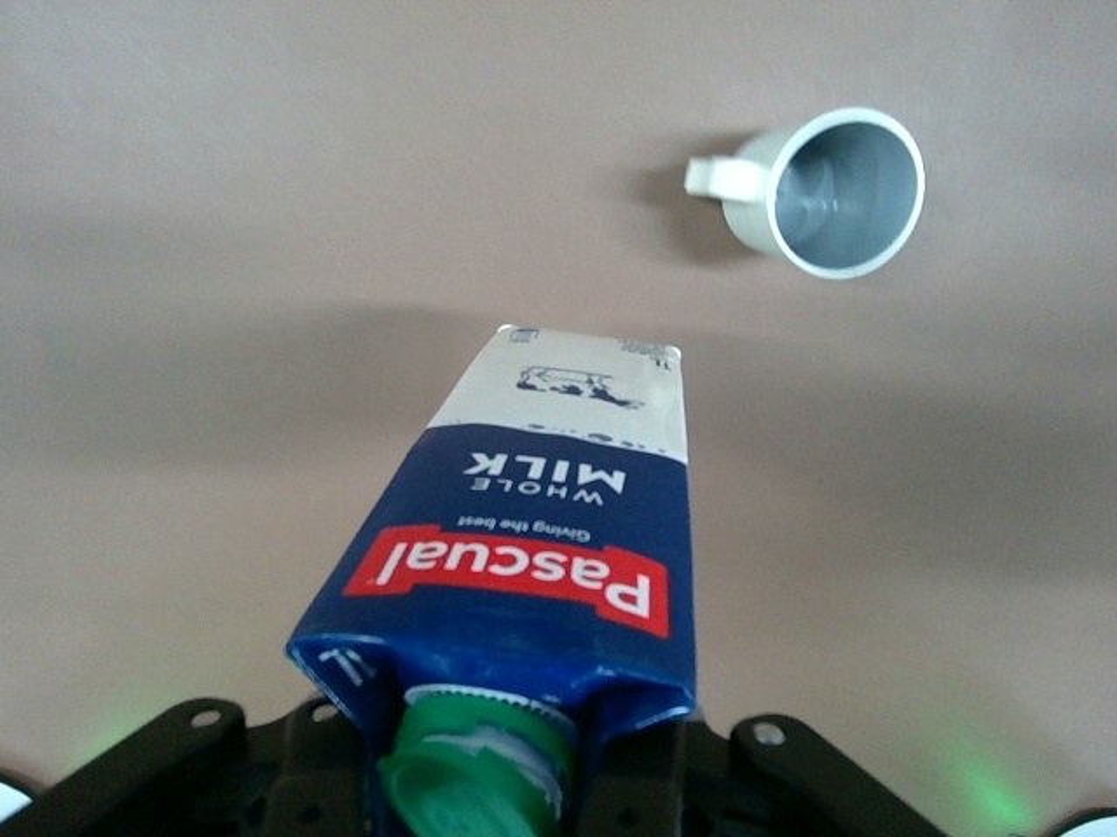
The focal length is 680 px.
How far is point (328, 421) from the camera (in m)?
0.471
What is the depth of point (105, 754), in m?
0.104
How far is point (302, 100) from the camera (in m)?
0.400
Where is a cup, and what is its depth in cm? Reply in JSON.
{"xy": [824, 196], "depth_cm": 43.7}
